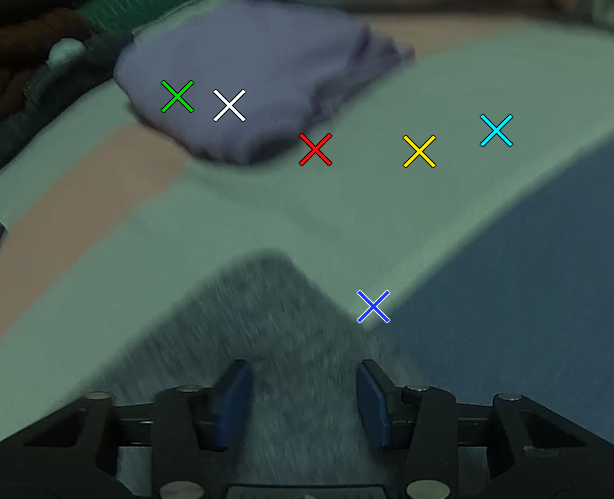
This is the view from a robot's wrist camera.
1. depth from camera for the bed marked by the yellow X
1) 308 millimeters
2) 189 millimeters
1
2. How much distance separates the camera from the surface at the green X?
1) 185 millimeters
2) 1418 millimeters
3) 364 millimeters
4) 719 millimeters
3
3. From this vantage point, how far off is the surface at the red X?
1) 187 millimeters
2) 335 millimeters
2
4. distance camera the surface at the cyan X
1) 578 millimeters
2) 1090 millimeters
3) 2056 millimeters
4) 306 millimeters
4
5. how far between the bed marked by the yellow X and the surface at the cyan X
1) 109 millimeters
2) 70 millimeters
2
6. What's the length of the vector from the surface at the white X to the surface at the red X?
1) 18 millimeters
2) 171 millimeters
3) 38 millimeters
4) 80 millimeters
4
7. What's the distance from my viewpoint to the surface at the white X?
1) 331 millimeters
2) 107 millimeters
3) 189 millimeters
1
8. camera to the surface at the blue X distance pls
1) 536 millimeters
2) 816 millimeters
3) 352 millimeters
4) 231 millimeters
4
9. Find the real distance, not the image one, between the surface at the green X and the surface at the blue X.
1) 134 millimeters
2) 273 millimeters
2
